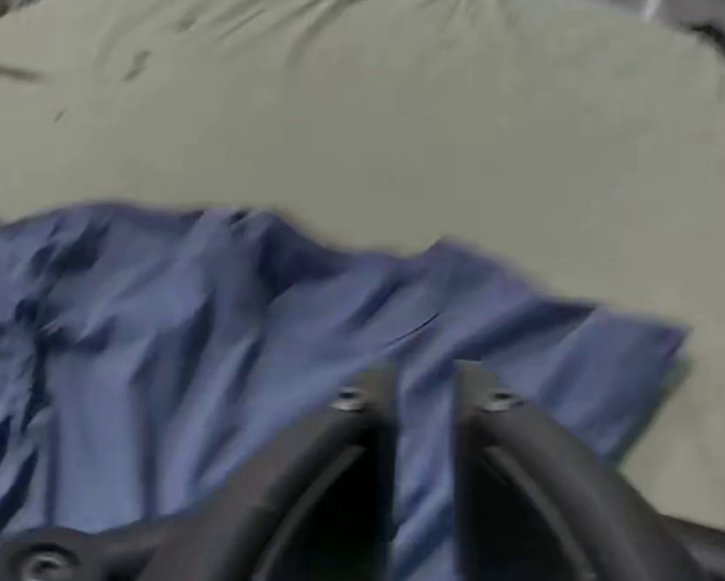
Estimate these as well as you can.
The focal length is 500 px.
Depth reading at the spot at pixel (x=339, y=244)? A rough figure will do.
Approximately 0.38 m

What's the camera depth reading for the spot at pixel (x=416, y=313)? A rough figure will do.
Approximately 0.34 m

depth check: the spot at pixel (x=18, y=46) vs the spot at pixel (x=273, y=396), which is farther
The spot at pixel (x=18, y=46)

